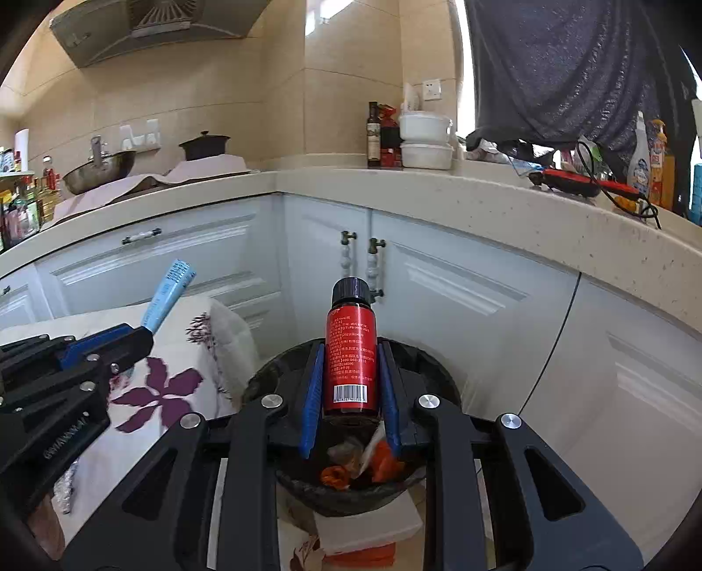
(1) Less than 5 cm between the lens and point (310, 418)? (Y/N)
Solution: N.
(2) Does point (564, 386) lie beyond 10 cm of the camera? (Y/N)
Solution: Y.
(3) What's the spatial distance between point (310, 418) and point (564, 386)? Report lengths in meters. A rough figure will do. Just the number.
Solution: 0.32
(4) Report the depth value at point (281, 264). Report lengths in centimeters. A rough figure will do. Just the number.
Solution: 83
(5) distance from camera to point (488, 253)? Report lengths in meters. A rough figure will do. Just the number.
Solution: 0.29
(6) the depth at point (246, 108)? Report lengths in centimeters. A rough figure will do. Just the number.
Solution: 101
